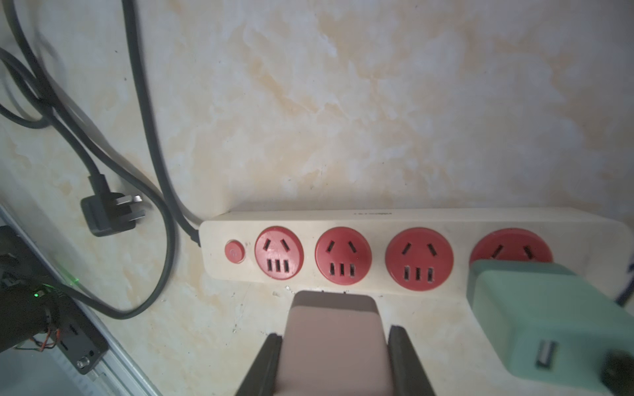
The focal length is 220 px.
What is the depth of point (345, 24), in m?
0.14
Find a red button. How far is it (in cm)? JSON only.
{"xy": [234, 249], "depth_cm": 16.9}
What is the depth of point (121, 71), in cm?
19.7
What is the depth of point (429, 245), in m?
0.13
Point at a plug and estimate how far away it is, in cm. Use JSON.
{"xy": [111, 217], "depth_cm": 20.3}
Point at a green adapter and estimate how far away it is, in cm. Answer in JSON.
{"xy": [560, 333], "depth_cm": 8.1}
